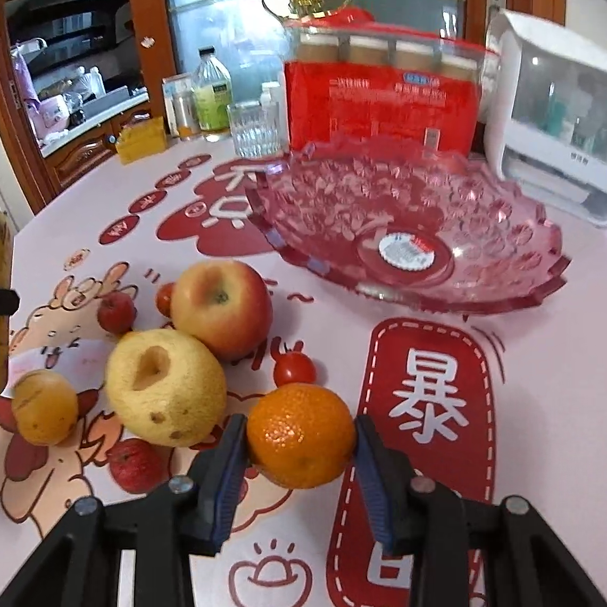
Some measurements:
Dragging the green-labelled bottle at x=210, y=96 to the left in the image: away from the centre or toward the centre?
(A) toward the centre
(B) away from the centre
B
As a diptych made by cutting this image in two, which panel shows the large pale yellow pear-like fruit at x=166, y=387, left or right?
(A) left
(B) right
A
Turning the photo upside down by flipping it top to bottom, on which side would the green-labelled bottle at x=210, y=96 appear, right or left?
(A) right
(B) left
B
